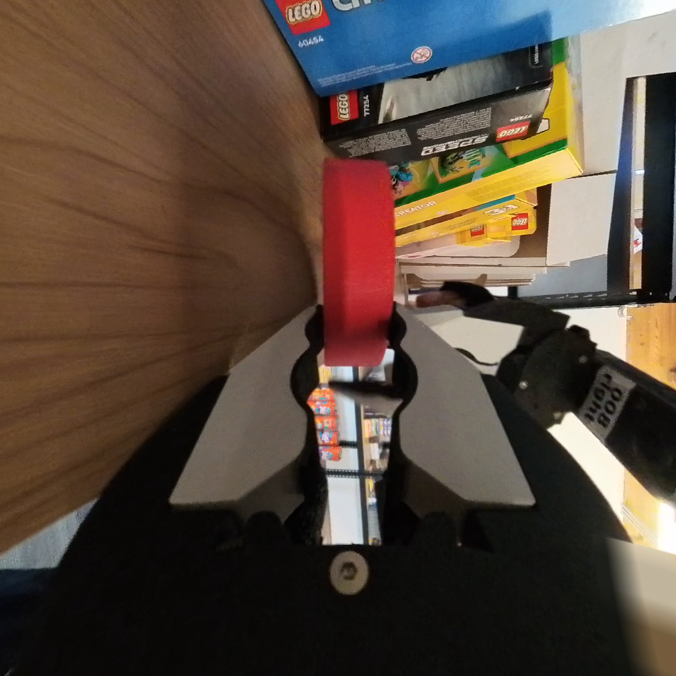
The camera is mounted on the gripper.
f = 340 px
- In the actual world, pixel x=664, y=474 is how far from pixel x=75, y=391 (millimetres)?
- 214 millimetres.
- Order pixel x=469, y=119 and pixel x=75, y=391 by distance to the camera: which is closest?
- Pixel x=75, y=391.
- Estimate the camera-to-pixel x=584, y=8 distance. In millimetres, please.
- 153 millimetres.
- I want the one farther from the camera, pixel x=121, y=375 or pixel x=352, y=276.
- Pixel x=352, y=276.
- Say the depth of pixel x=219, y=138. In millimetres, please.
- 117 millimetres.
